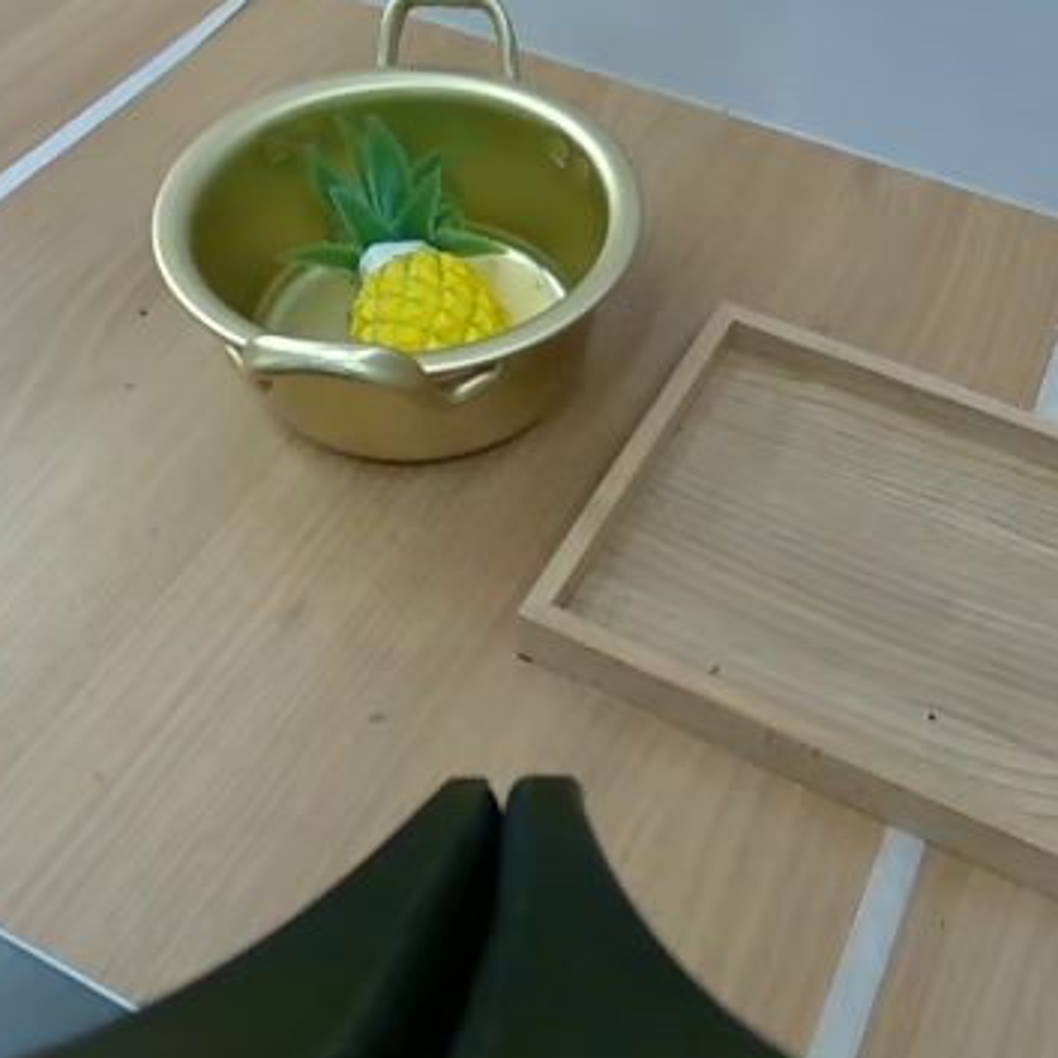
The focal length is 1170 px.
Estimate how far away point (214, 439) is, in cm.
42.4
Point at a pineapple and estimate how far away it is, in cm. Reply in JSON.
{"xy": [424, 301], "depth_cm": 39.1}
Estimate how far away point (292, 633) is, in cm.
37.6
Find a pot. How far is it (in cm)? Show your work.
Pixel: (534, 172)
Edges: (288, 91), (551, 410)
Size in pixels = √((551 − 288)² + (410 − 91)²) = 413 px
Physical size ≈ 15.8 cm
Distance = focal length × physical size ÷ size in pixels = 1170 × 15.8 ÷ 413 = 44.8 cm
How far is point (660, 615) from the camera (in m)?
0.377
